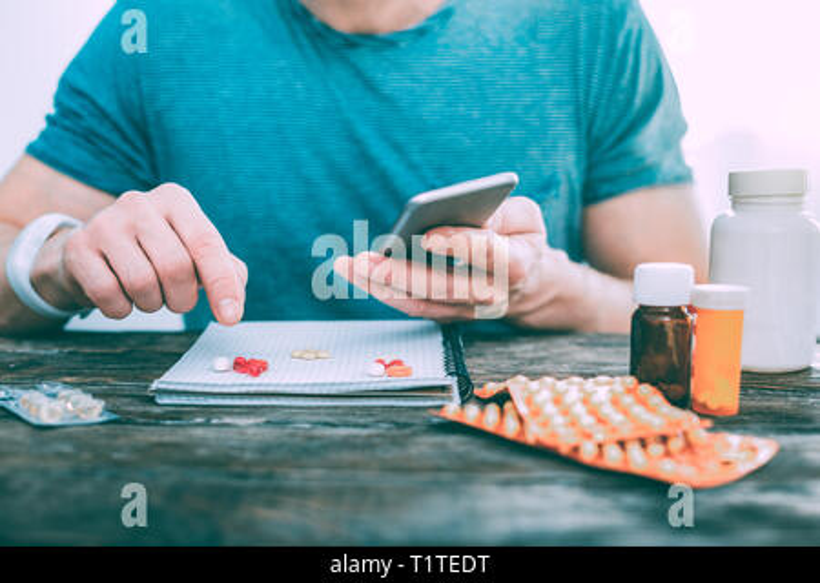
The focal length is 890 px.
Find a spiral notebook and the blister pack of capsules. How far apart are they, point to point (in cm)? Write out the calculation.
Spiral notebook: at (319, 372), depth ≈ 54.6 cm
Blister pack of capsules: at (615, 427), depth ≈ 44.6 cm
Offset across the image ≈ 15.9 cm
Depth offset = 54.6 − 44.6 = 10.0 cm
Total distance = √(offset across the image² + depth offset²) = √(15.9² + 10.0²) = 18.8 cm
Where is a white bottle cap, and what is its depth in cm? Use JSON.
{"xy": [769, 183], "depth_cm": 55.0}
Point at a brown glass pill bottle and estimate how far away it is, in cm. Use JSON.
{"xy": [662, 328], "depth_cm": 51.5}
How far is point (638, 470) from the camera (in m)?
0.412
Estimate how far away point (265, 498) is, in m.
0.398
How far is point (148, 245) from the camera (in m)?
0.573
